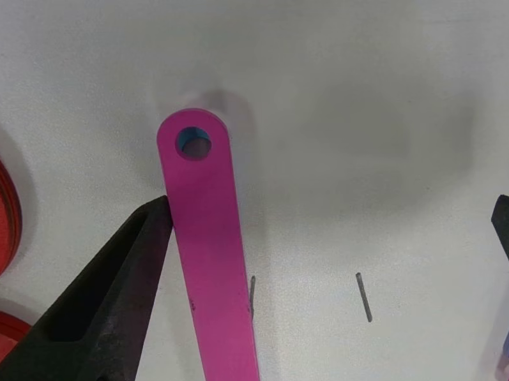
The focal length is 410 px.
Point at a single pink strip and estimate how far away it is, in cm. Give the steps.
Location: (212, 268)
Opposite edges: (184, 278), (245, 266)
Size in the image = √((245 − 184)² + (278 − 266)²) = 62 px
Actual size ≈ 2.0 cm
Distance = focal length × actual size / size in the image = 410 × 2.0 / 62 = 13.2 cm
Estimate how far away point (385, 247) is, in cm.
15.3
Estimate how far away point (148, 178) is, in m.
0.13
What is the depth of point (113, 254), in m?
0.10
